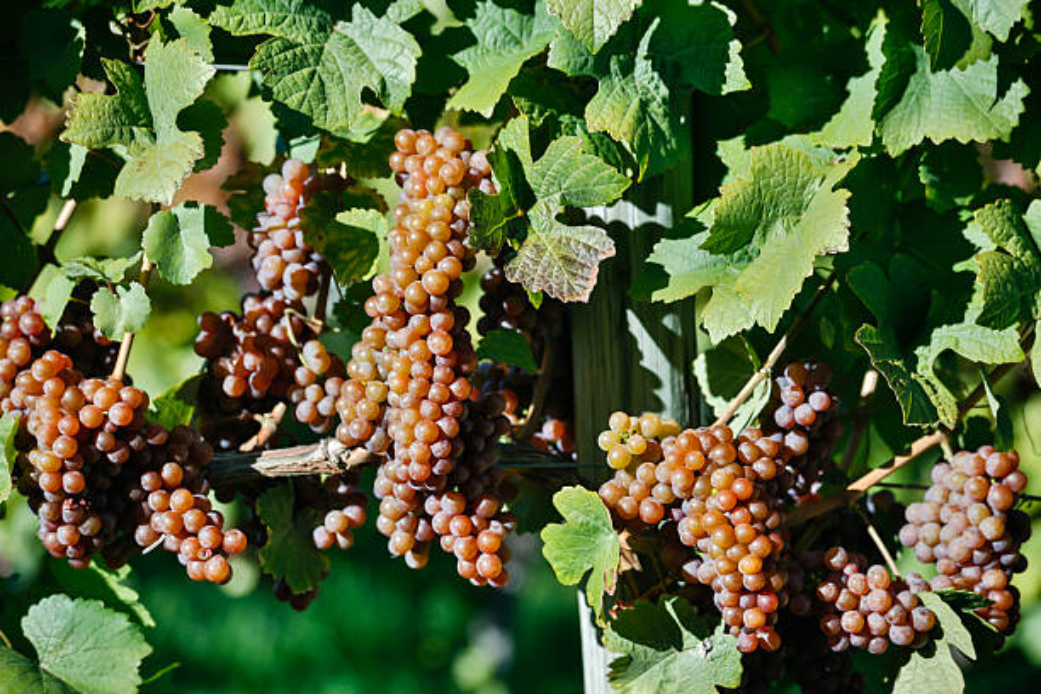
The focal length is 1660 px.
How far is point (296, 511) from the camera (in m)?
0.841
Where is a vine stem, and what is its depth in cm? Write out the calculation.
Position in the image: (774, 354)
Opposite edges: (718, 424), (836, 274)
Apparent size = sqrt((836 - 718)^2 + (424 - 274)^2) = 191 px
Real size ≈ 9.1 cm
Distance from the camera = focal length * real size / apparent size = 1660 * 9.1 / 191 = 79.1 cm
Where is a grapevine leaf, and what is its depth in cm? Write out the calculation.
Position in the image: (762, 238)
Opposite edges: (705, 325), (834, 159)
Apparent size = sqrt((834 - 705)^2 + (325 - 159)^2) = 210 px
Real size ≈ 9.8 cm
Distance from the camera = focal length * real size / apparent size = 1660 * 9.8 / 210 = 77.5 cm
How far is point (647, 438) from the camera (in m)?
0.792
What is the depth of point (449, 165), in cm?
77.1
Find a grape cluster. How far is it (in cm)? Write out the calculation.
Position in the image: (708, 511)
Opposite edges: (621, 412), (779, 643)
Apparent size = sqrt((779 - 621)^2 + (643 - 412)^2) = 280 px
Real size ≈ 13.0 cm
Distance from the camera = focal length * real size / apparent size = 1660 * 13.0 / 280 = 77.1 cm
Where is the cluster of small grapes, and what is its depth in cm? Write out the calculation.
Position in the image: (429, 373)
Opposite edges: (419, 131), (466, 577)
Apparent size = sqrt((466 - 419)^2 + (577 - 131)^2) = 448 px
Real size ≈ 20.6 cm
Distance from the camera = focal length * real size / apparent size = 1660 * 20.6 / 448 = 76.3 cm
